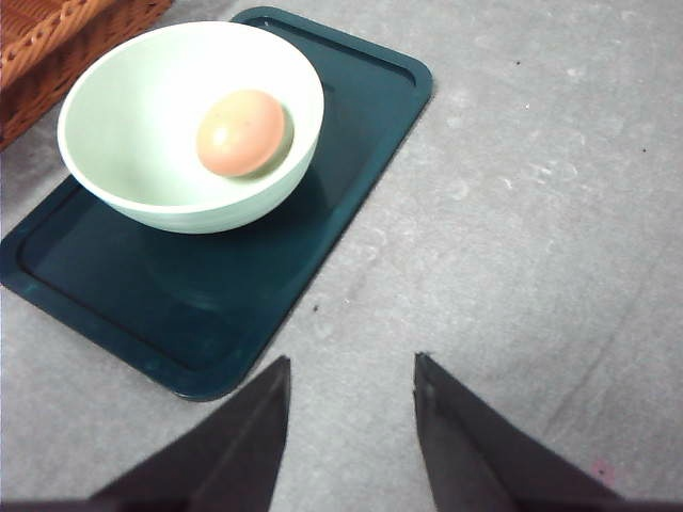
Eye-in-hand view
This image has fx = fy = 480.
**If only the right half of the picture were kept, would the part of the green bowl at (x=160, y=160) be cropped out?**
yes

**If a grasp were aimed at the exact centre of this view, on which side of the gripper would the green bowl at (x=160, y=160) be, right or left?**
left

